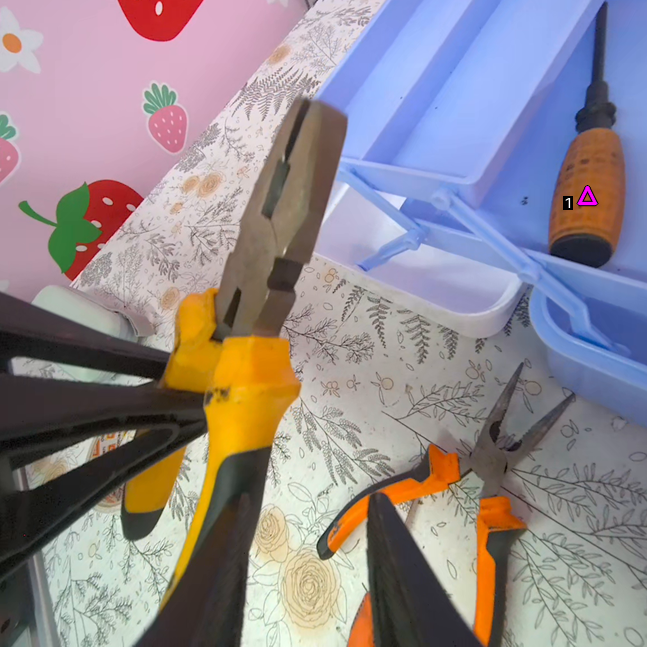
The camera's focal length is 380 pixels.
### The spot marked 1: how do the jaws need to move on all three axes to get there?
4.7 inches to the right, 2.1 inches up and 3.8 inches forward to reach the spot marked 1.

